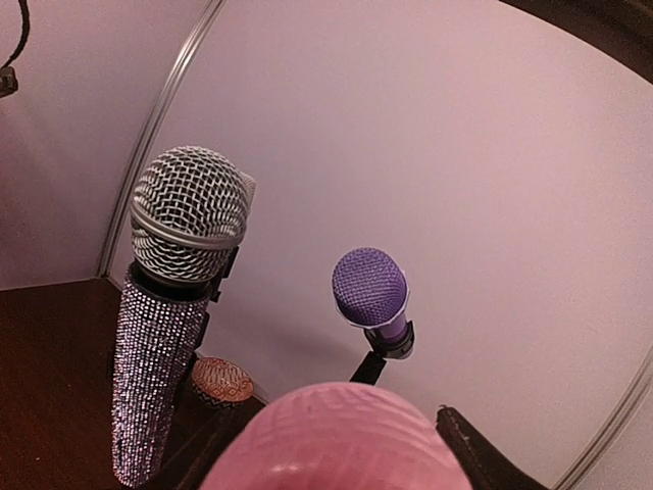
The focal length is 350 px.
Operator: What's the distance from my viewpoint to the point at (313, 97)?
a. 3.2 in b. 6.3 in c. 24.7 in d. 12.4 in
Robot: c
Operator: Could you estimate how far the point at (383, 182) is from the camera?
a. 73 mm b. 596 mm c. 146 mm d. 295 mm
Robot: b
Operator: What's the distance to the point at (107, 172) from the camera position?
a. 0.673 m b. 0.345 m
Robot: a
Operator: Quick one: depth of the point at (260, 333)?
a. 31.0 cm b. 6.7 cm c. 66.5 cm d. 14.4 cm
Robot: c
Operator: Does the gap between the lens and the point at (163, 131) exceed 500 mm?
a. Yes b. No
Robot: a
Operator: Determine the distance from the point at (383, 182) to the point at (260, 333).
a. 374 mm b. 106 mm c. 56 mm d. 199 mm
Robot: a
